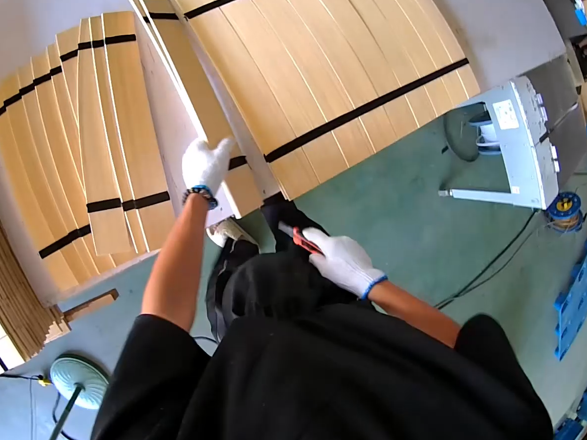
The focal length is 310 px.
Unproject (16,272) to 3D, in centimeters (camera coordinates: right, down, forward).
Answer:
(-66.1, 13.8, 50.2)

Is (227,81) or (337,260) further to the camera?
(227,81)

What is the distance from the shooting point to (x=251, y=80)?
570 mm

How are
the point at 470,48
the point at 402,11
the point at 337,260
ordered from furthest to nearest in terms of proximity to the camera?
1. the point at 470,48
2. the point at 402,11
3. the point at 337,260

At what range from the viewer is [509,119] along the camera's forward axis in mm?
964

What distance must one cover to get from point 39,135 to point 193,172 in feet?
1.230

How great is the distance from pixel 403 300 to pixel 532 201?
1096 millimetres

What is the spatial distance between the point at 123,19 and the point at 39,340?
0.773m

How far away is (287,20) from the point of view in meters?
0.571

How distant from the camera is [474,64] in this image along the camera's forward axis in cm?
76.9

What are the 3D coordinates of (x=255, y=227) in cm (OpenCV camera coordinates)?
(-17.9, 3.6, 142.1)

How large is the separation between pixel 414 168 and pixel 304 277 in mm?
1310

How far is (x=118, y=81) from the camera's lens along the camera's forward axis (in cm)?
49.1

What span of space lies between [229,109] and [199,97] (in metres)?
0.297

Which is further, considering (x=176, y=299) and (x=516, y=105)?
(x=516, y=105)

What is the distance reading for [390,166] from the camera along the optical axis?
151.8cm

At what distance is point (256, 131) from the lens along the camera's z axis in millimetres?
591

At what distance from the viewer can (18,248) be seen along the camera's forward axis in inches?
19.65

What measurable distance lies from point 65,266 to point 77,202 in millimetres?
153

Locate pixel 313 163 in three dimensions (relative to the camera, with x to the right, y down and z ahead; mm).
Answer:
(43, -115, 624)

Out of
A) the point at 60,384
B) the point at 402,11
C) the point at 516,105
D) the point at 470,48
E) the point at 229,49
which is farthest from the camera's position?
the point at 60,384

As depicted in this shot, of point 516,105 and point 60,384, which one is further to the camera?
point 60,384

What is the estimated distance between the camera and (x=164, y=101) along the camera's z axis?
56.5 cm
